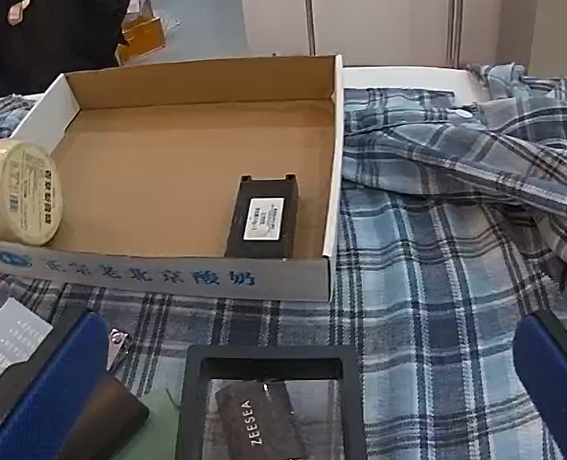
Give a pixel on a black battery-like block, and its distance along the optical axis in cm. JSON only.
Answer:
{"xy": [264, 217], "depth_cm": 27.1}

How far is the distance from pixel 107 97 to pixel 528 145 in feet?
1.087

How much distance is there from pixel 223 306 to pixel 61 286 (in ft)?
0.345

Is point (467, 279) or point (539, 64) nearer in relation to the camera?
point (467, 279)

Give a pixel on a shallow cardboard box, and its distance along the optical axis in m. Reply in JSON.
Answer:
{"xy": [168, 268], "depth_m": 0.238}

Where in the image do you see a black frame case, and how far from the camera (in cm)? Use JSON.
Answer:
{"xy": [272, 428], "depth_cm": 17.8}

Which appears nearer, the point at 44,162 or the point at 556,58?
the point at 44,162

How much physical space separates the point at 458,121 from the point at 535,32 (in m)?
1.012

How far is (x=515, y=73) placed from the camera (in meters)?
0.347

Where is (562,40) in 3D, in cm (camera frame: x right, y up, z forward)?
(73.8, 48.4, 104.8)

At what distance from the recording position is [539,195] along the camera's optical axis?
0.734 ft

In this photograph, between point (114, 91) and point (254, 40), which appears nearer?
point (114, 91)

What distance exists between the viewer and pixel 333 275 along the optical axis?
242 millimetres

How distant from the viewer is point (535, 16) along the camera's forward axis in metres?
1.023

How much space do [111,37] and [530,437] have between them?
1.625 meters

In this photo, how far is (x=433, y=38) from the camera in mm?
1581

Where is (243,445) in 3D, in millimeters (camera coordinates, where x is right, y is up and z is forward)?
(-16, -83, 173)

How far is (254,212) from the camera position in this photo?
0.900 ft

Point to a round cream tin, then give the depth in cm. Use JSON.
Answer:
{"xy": [9, 189], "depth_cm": 25.2}

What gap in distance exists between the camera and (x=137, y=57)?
218.4 cm

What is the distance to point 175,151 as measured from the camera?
34.7 centimetres
